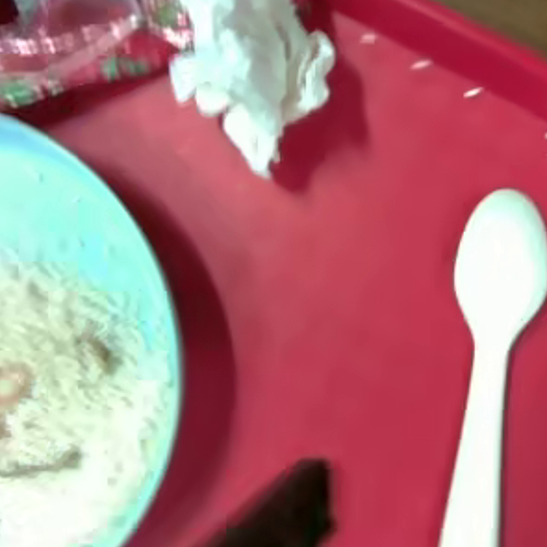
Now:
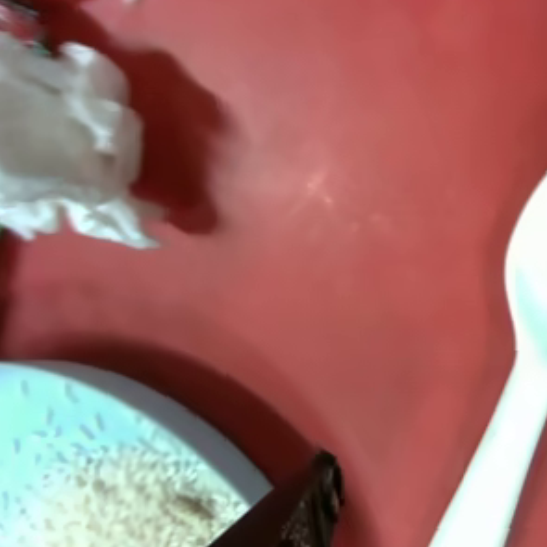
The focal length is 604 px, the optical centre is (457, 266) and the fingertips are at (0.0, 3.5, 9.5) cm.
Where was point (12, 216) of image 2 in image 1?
[199, 90]
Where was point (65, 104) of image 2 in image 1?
[299, 67]
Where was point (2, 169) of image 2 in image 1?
[248, 76]
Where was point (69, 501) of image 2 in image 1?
out of view
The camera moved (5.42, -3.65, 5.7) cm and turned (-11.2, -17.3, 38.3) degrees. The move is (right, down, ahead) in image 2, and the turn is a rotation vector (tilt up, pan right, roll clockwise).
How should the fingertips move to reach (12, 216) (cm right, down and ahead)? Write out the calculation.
Match in image 1: (199, 90)
Lens distortion: small
Without the rotation = (199, 90) rotated by (11.2, 17.3, -38.3) degrees = (291, 123)
Shift in x = 291 − 12 = 279 px
Pixels from centre = 291 − 457 = -166 px
Depth = (focal length × move right − pixels from centre × move ahead) ÷ shift = (604 × 5.42 − (-166) × 5.7) ÷ 279 = (3273.68 − (-946.2)) ÷ 279 = 4219.88 ÷ 279 = 15.1 cm
Right of the camera ≈ -11.3 cm
Down from the camera ≈ -1.3 cm
From the fingertips = (right, down, depth) − fingertips = (-11.3, -1.3, 15.1) − (0.0, 3.5, 9.5) = (-11.3, -4.8, 5.6) cm
Is that point where the fingertips would close? no
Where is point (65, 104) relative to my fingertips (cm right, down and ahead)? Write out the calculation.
Match in image 1: (299, 67)
Lens distortion: small
Without the rotation = (299, 67) rotated by (11.2, 17.3, -38.3) degrees = (341, 39)
Shift in x = 341 − 65 = 276 px
Pixels from centre = 341 − 457 = -116 px
Depth = (focal length × move right − pixels from centre × move ahead) ÷ shift = (604 × 5.42 − (-116) × 5.7) ÷ 276 = (3273.68 − (-661.2)) ÷ 276 = 3934.88 ÷ 276 = 14.3 cm
Right of the camera = (x − centre x) × depth ÷ focal length = (65 − 457) × 14.3 ÷ 604 = -9.3 cm
Down from the camera = (y − centre y) × depth ÷ focal length = (104 − 266) × 14.3 ÷ 604 = -3.8 cm
From the fingertips = (right, down, depth) − fingertips = (-9.3, -3.8, 14.3) − (0.0, 3.5, 9.5) = (-9.3, -7.3, 4.8) cm
Is that point where the fingertips would close? no
